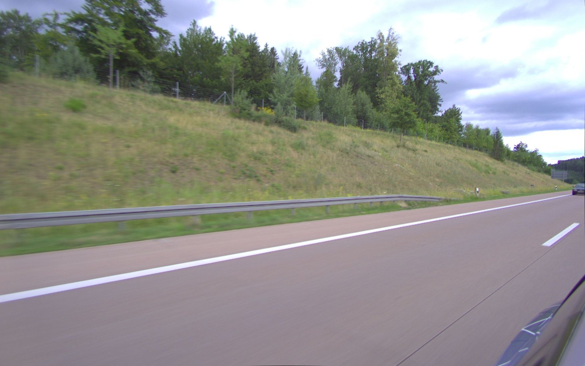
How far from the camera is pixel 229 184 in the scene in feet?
52.7

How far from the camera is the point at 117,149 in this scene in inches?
599

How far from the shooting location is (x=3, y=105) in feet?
48.2

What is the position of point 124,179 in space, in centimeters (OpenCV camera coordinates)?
(-713, -1, 1312)

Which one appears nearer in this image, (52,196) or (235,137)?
(52,196)

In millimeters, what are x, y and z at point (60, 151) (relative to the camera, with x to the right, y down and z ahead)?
(-9957, -1179, 13215)

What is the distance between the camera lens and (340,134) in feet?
122

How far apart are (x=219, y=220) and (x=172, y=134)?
36.5 feet

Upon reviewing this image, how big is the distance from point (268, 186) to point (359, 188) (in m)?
8.36

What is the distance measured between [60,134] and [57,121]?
5.08ft

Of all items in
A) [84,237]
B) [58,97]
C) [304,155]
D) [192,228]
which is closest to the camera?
[84,237]

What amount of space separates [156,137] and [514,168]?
89350 mm

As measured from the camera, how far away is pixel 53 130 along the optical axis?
14.3 metres

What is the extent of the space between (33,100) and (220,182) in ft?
37.2

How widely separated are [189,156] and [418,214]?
12.5 meters

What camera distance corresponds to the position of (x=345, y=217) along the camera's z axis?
40.0 ft

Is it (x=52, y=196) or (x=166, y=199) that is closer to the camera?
(x=52, y=196)

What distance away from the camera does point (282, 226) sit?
981 centimetres

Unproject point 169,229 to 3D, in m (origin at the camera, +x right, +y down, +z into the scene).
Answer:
(-3.36, 1.36, 8.53)

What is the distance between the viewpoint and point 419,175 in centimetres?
3292

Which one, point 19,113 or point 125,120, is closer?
point 19,113

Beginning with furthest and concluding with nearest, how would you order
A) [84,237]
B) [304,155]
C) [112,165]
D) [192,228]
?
1. [304,155]
2. [112,165]
3. [192,228]
4. [84,237]

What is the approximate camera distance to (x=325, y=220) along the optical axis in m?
11.5
